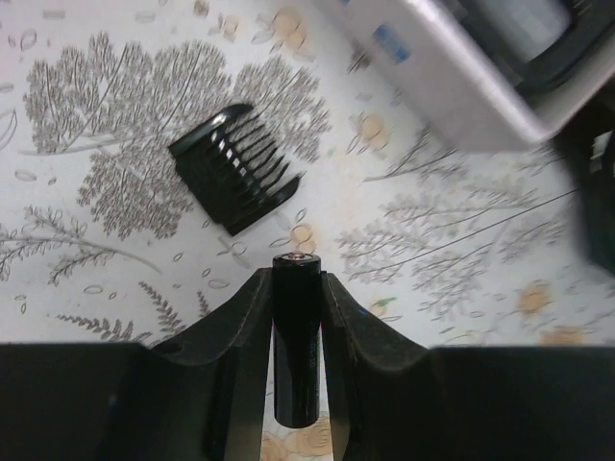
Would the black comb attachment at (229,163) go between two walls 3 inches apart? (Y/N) Y.
